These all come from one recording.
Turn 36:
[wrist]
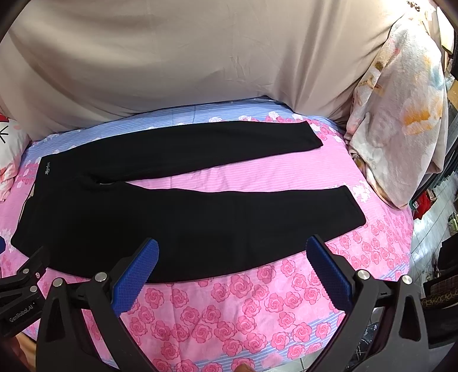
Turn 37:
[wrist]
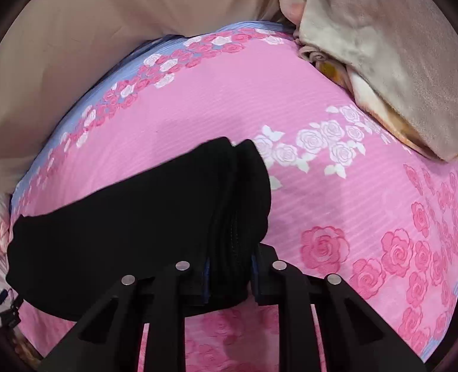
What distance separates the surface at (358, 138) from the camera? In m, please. 0.140 m
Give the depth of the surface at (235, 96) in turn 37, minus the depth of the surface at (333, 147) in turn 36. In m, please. -0.239 m
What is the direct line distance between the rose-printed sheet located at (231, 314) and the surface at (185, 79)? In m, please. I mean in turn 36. 0.481 m
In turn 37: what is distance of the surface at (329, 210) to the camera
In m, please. 0.122 m
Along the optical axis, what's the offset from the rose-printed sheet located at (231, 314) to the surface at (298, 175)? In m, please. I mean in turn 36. 0.145 m
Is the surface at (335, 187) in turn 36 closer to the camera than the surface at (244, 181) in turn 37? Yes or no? No
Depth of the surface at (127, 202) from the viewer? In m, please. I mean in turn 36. 0.262 m
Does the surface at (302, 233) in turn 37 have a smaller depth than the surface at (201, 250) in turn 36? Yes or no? Yes
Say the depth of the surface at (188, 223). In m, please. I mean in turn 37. 0.147 m
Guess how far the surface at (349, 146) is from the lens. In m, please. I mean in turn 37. 0.138 m
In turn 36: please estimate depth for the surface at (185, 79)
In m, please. 0.372 m
